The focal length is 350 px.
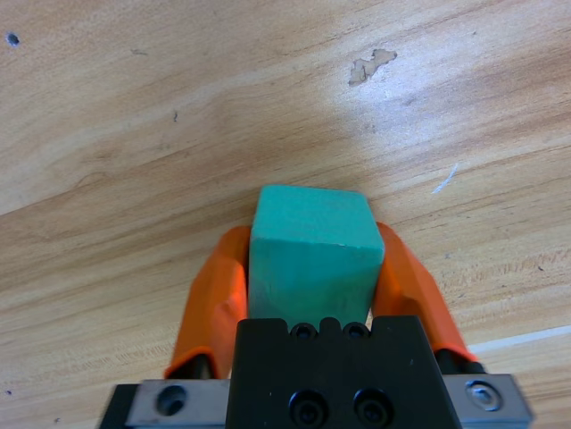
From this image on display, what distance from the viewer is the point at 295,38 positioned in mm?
115

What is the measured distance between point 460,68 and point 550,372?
6.69 inches

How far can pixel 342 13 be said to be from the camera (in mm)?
111

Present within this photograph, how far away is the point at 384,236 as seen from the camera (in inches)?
4.87

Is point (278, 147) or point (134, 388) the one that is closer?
point (134, 388)

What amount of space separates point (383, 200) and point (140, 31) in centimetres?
10.7

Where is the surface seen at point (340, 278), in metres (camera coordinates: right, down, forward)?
(0.018, 0.019, 0.111)

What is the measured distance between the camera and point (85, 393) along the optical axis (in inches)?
8.26

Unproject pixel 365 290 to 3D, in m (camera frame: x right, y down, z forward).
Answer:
(0.026, 0.023, 0.113)

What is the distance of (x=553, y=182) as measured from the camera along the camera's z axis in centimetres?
13.5

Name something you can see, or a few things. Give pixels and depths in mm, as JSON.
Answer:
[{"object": "green cube", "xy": [310, 251], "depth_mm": 107}]

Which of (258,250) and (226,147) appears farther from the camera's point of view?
(226,147)

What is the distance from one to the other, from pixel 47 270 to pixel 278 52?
145mm

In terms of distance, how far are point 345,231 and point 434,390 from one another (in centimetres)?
5.7

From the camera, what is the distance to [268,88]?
0.123 m

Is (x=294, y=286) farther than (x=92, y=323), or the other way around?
(x=92, y=323)

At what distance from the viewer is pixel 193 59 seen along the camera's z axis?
0.391ft

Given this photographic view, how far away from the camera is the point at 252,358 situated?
2.73 inches
